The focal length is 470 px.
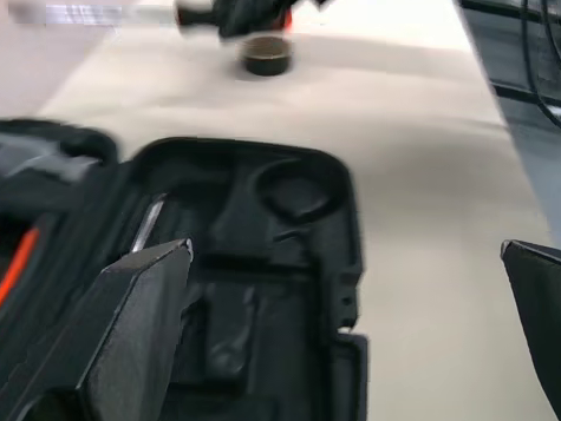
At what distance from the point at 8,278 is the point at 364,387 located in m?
0.165

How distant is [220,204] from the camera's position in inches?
10.85

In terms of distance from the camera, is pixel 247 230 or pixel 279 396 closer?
pixel 279 396

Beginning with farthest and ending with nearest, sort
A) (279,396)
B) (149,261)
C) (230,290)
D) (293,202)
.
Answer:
(293,202)
(230,290)
(279,396)
(149,261)

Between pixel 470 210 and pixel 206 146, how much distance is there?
182 mm

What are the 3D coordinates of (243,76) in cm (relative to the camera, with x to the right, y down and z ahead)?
(-3.4, -12.5, 44.1)

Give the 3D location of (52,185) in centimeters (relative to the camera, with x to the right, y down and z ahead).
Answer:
(-13.0, -1.4, 27.3)

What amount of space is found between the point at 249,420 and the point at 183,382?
0.106 feet

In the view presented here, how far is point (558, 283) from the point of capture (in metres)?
0.078

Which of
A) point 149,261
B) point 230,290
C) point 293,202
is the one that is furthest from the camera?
point 293,202

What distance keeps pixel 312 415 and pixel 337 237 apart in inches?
4.00

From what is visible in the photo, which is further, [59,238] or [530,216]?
[530,216]

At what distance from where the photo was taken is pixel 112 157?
1.006 feet

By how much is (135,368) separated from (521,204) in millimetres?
311

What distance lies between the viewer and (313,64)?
0.462 metres

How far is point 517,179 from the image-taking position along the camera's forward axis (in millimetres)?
337

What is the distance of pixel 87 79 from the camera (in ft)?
1.406

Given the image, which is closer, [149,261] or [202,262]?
[149,261]

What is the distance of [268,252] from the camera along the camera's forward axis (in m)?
0.248

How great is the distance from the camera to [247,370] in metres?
0.200

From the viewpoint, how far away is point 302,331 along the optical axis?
0.710ft

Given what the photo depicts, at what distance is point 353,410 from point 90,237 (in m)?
0.154

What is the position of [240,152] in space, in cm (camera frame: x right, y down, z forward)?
(-2.6, -3.8, 30.8)
